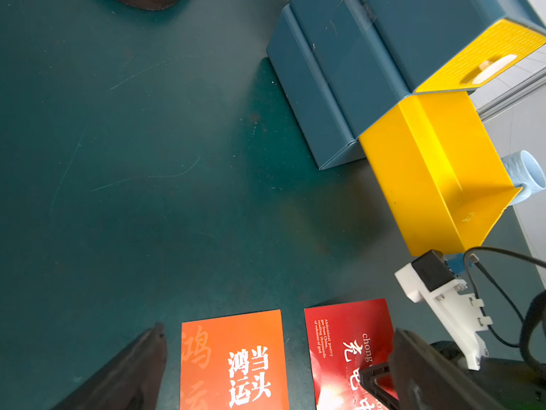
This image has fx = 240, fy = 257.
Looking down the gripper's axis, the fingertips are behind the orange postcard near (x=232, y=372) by 7 cm.
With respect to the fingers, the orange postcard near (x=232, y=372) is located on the left.
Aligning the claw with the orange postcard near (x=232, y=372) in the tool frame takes 4 cm to the left and 13 cm down.
